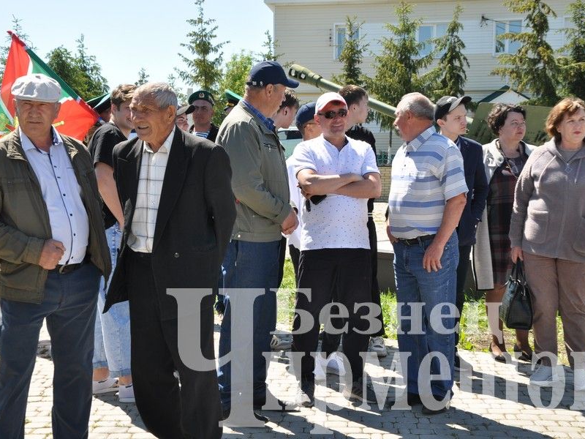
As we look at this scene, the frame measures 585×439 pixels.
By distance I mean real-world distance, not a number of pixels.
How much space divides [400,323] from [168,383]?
1.90 m

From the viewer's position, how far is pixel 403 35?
96.5ft

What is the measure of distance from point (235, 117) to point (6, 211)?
1.59 meters

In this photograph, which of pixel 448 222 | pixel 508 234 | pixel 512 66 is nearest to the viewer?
pixel 448 222

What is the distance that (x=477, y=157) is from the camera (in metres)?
5.11

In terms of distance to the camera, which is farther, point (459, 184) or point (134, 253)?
point (459, 184)

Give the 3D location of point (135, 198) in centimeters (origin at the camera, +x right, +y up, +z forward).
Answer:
(-89, 12, 355)

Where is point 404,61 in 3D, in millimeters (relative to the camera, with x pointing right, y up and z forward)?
(5214, 7356, 29056)

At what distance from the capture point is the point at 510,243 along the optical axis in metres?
5.42

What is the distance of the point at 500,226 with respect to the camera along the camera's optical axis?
5597 mm

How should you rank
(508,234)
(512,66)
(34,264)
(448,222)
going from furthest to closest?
(512,66) → (508,234) → (448,222) → (34,264)

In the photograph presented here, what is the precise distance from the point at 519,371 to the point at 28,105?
4259 mm

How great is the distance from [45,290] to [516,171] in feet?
13.3

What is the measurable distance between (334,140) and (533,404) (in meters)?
2.39

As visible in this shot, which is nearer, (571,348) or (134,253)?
(134,253)

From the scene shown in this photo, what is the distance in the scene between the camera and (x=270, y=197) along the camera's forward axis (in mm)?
4074

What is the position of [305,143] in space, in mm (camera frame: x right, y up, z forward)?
(96, 575, 4707)

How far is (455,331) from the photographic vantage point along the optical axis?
489cm

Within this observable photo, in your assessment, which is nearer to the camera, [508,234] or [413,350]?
[413,350]

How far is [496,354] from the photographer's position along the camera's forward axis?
5562mm

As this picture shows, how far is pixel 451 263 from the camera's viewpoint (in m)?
4.47

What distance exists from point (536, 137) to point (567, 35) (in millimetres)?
18653

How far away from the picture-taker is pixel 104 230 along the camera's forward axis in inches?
142
